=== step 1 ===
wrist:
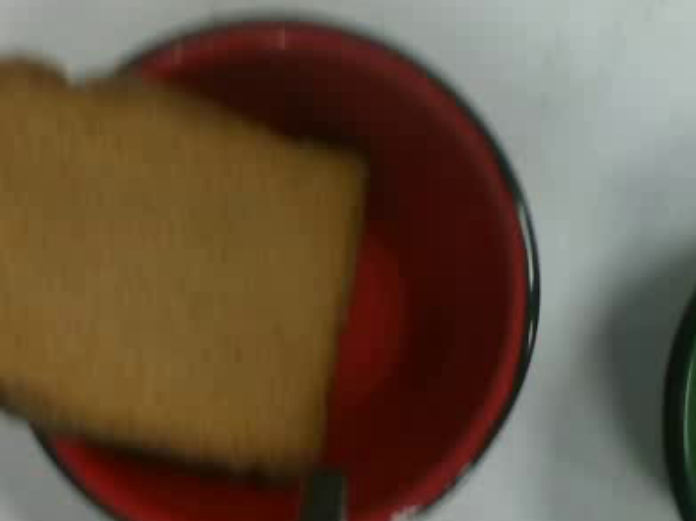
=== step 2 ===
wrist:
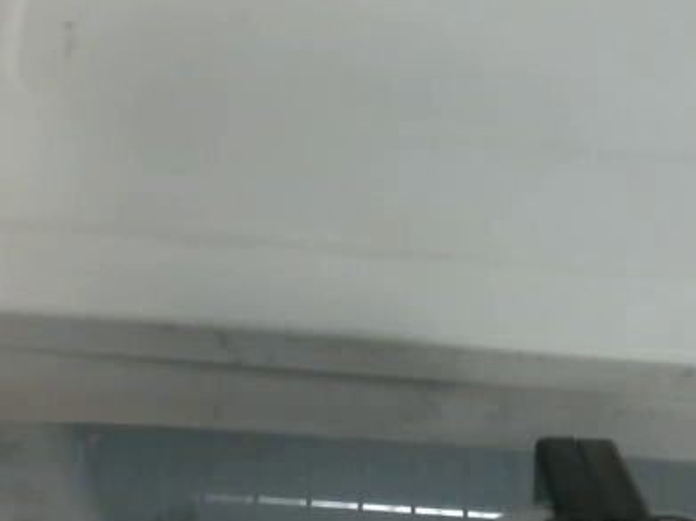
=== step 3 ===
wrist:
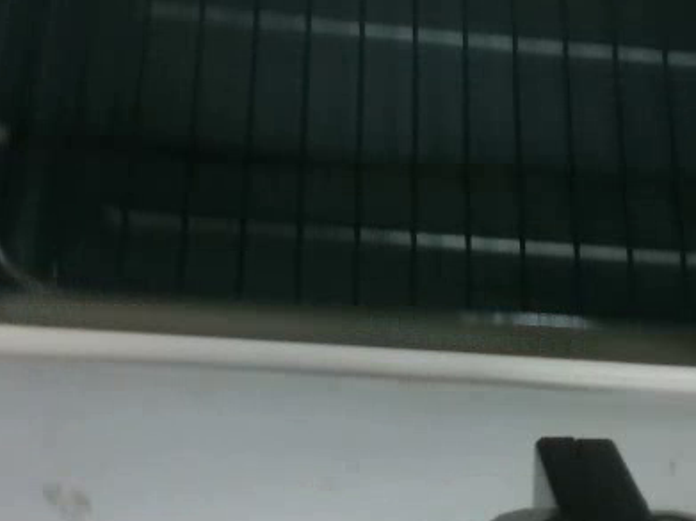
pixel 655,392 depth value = 45.6 centimeters.
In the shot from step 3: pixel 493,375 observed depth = 44.9 centimeters.
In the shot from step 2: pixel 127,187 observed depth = 23.5 centimeters.
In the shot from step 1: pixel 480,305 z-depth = 31.7 centimeters.
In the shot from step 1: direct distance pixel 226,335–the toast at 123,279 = 3.2 centimeters.
